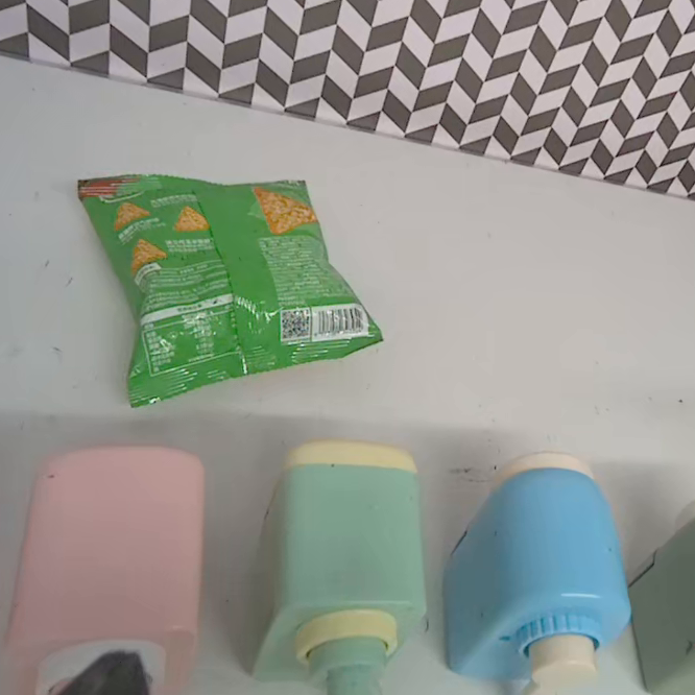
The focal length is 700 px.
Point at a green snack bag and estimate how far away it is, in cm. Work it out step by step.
Pixel: (215, 280)
Edges: (210, 182), (256, 373)
Span in the image = √((256 − 210)² + (373 − 182)²) = 196 px
Actual span ≈ 11.0 cm
Depth = focal length × actual span / span in the image = 700 × 11.0 / 196 = 39.3 cm
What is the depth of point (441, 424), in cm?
41.0
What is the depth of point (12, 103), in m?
0.459
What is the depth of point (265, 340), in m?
0.370
